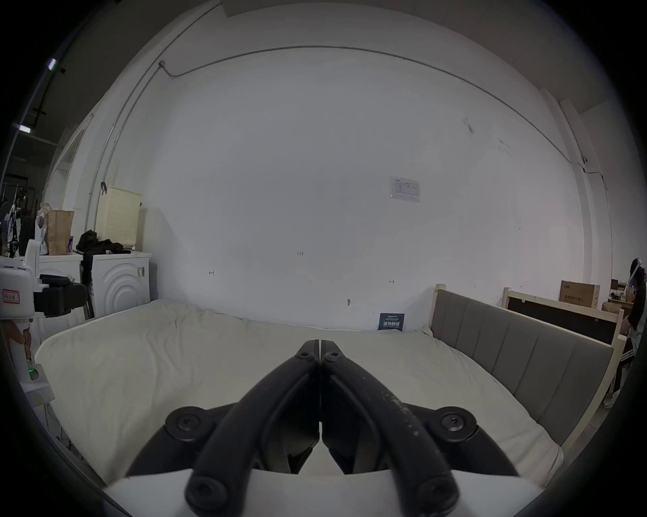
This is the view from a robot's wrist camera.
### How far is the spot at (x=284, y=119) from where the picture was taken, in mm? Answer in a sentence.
Its depth is about 1199 mm.

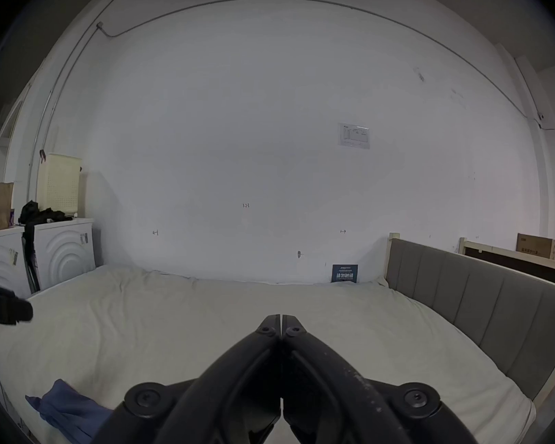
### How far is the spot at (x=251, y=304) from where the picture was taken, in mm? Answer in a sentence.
Its depth is about 826 mm.

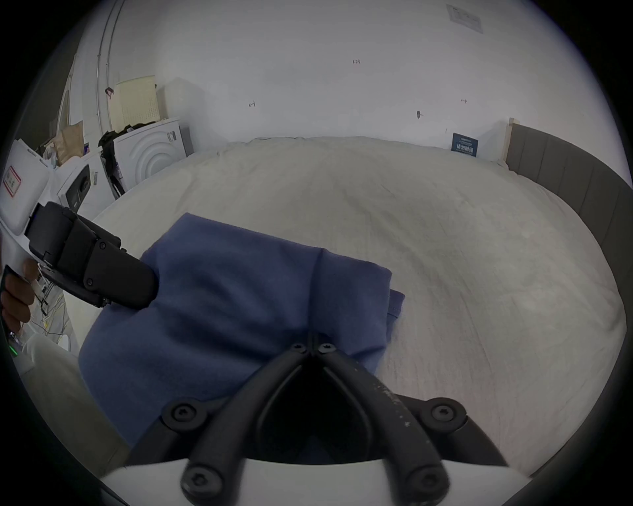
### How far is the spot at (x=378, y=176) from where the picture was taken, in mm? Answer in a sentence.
Its depth is about 323 mm.

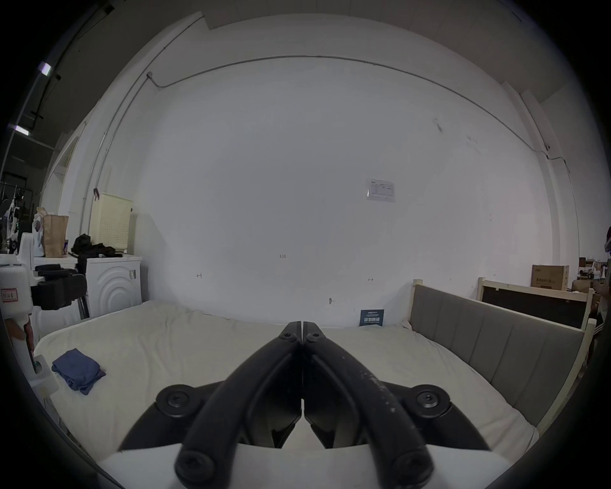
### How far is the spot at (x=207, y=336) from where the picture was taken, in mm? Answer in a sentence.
Its depth is about 791 mm.

